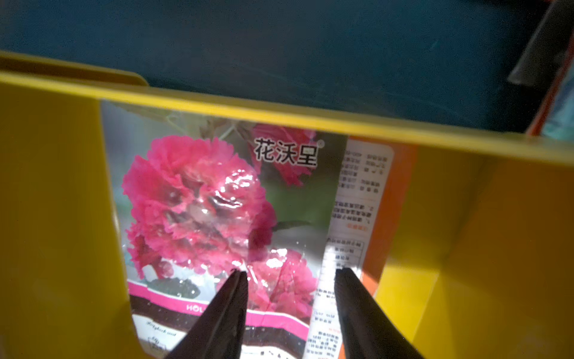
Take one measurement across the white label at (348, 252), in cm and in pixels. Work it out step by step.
True size ≈ 1.9 cm
Edges: (326, 247), (364, 257)
Size in pixels = sqrt((364 - 326)^2 + (257 - 247)^2) = 39 px
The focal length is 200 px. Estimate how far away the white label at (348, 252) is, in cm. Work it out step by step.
Distance = focal length * true size / size in pixels = 200 * 1.9 / 39 = 9.7 cm
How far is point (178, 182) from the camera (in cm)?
9.9
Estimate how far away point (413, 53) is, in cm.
8.1
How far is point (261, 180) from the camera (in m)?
0.09
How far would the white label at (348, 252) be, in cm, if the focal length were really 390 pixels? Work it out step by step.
Distance = focal length * true size / size in pixels = 390 * 1.9 / 39 = 19.0 cm
